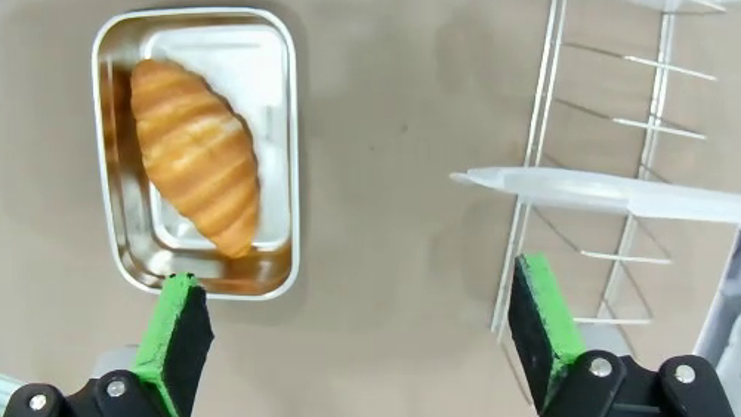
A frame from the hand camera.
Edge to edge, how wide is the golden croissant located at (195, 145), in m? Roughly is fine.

Approximately 0.07 m.

